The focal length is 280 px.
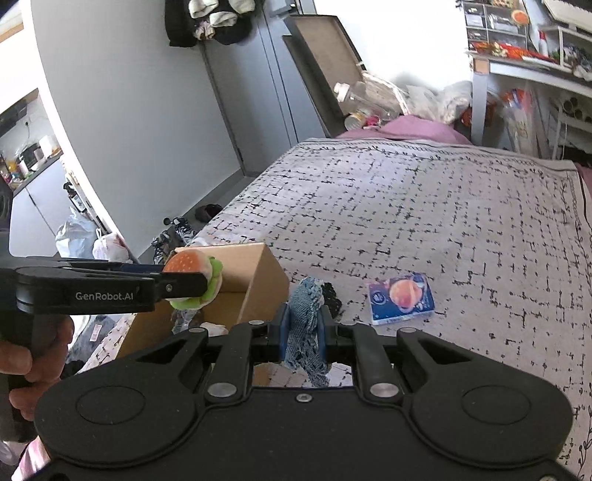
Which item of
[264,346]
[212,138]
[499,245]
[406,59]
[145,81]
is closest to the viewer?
[264,346]

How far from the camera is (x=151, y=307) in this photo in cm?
13.3

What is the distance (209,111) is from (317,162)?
3.961 feet

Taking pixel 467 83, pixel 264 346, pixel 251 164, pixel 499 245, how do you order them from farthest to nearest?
1. pixel 251 164
2. pixel 467 83
3. pixel 499 245
4. pixel 264 346

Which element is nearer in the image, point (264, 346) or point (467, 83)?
point (264, 346)

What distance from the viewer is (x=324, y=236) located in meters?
0.453

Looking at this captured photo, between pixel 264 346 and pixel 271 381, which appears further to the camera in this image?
pixel 271 381

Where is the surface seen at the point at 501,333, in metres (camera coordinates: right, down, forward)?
(0.219, 0.100, 0.237)

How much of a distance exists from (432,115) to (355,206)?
0.495 meters

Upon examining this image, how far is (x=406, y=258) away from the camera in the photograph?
0.357 meters

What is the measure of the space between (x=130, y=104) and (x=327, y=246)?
4.237 ft

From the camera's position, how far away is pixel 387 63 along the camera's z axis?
930 mm

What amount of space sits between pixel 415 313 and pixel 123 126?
1429 millimetres

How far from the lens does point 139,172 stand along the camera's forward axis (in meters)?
1.209

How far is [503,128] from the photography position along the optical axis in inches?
29.63

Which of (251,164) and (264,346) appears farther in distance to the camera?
(251,164)

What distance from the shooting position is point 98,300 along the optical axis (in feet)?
0.350

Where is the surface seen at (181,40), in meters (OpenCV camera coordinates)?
(-0.640, -1.060, 1.049)

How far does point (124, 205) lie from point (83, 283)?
53.59 inches

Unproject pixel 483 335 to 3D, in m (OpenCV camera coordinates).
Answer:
(0.197, 0.100, 0.245)

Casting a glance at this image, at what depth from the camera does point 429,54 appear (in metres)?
0.805

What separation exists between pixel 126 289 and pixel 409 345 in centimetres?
13.2

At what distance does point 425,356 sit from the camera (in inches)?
2.68
